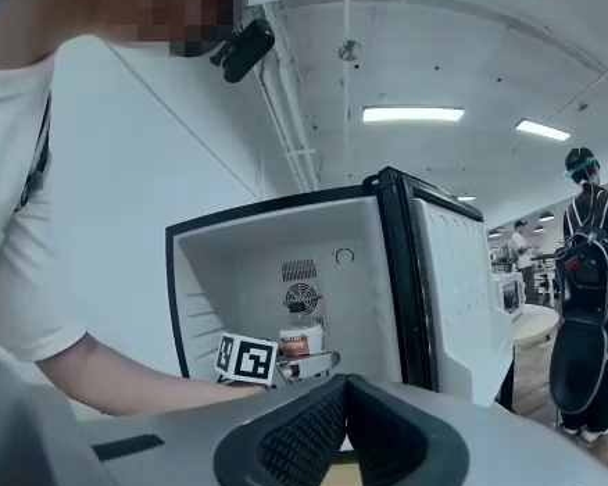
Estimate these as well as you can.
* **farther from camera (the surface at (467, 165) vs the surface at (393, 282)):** The surface at (467, 165).
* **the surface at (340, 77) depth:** 2.386 m.
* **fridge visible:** YES.
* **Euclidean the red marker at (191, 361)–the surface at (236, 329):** Not found.
